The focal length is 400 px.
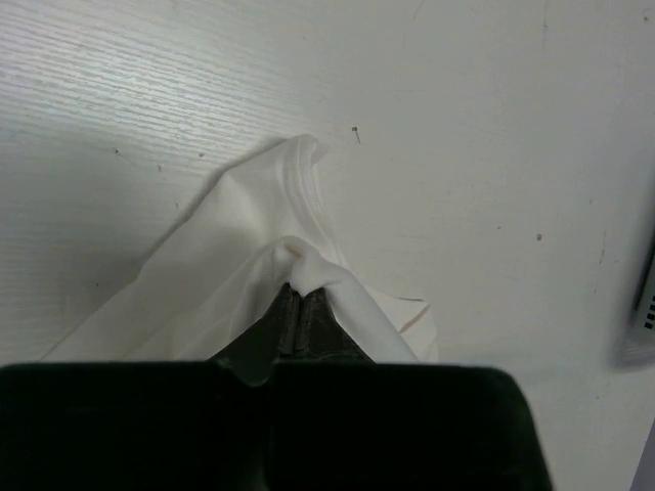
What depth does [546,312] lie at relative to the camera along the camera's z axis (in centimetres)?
37.4

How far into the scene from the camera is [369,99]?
23.3cm

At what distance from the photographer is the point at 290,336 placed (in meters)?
0.095

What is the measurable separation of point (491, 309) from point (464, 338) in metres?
0.035

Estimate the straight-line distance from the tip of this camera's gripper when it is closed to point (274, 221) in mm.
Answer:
75

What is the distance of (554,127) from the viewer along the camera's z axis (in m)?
0.317

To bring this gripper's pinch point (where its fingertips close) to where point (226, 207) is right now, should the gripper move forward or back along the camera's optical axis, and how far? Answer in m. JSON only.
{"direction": "forward", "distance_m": 0.052}

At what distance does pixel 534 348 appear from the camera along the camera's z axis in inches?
14.96

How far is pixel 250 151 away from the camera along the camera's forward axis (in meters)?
0.207

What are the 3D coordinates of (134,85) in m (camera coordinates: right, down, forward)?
(-0.082, -0.072, 0.176)

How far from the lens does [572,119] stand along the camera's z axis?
12.82 inches

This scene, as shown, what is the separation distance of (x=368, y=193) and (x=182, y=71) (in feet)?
0.404

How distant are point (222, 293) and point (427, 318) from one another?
6.29 inches

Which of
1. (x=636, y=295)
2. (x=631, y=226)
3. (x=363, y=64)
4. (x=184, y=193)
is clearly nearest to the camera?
(x=184, y=193)

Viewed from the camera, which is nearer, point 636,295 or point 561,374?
point 561,374

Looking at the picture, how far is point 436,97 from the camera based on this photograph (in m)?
0.255

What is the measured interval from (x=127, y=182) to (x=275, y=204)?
7.1 cm

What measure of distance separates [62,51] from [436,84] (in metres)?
0.202

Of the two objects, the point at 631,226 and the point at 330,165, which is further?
the point at 631,226

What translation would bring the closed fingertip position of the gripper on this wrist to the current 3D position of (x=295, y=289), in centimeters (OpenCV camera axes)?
(-0.3, -0.3, -1.3)

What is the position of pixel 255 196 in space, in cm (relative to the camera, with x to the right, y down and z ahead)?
(-3.3, -2.7, 20.7)

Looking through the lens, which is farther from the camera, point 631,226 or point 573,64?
point 631,226

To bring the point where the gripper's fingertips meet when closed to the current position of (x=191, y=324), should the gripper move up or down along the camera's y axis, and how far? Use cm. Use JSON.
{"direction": "down", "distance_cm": 2.2}

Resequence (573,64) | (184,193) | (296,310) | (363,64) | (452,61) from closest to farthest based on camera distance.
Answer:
(296,310) < (184,193) < (363,64) < (452,61) < (573,64)

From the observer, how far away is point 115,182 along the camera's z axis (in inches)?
7.12

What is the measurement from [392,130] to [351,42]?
5.6cm

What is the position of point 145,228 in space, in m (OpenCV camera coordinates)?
(-0.083, -0.010, 0.192)
